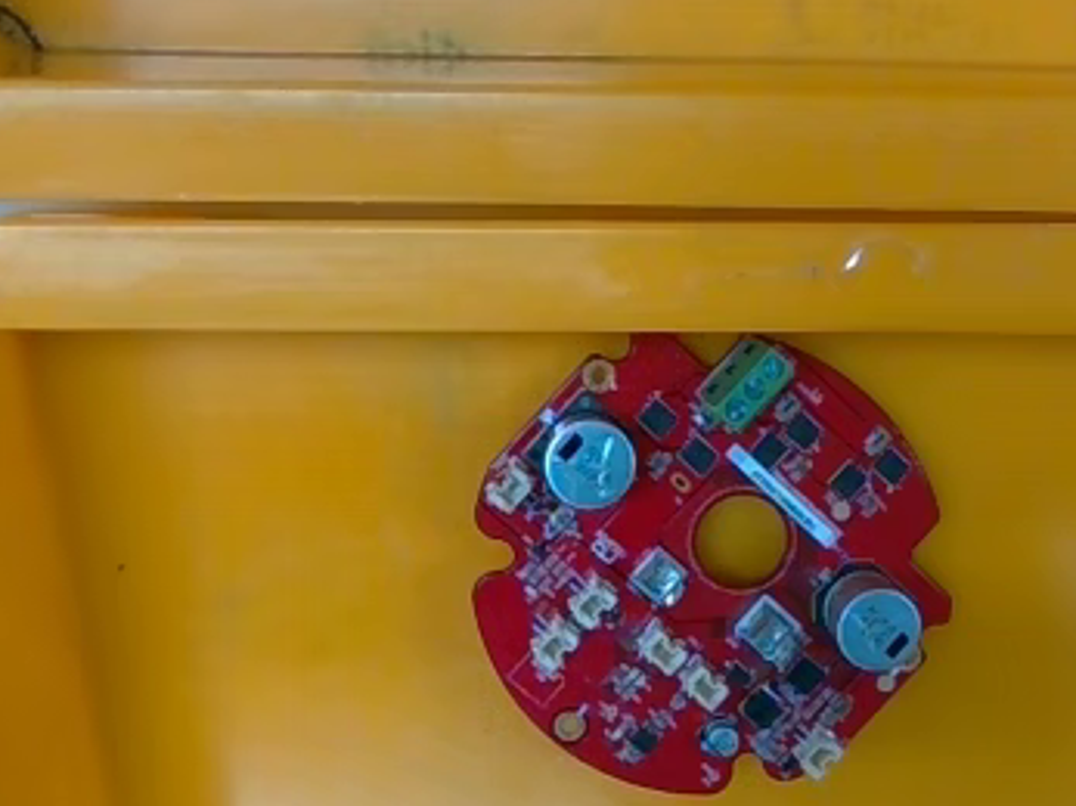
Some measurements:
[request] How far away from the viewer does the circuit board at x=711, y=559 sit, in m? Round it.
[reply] 0.24 meters.
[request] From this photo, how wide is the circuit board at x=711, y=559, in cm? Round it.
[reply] About 9 centimeters across.
